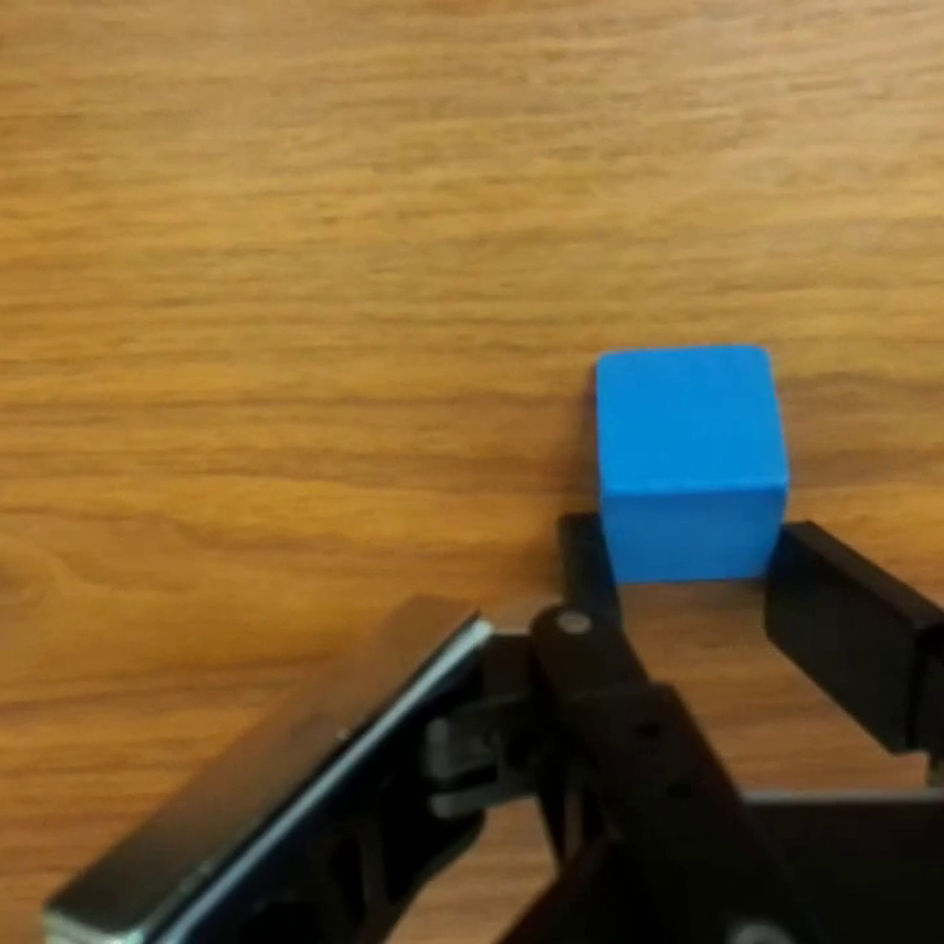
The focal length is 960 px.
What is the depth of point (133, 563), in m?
0.17
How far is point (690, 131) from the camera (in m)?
0.17
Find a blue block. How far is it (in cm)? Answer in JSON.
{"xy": [691, 434], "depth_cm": 15.5}
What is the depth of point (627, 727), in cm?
9.7
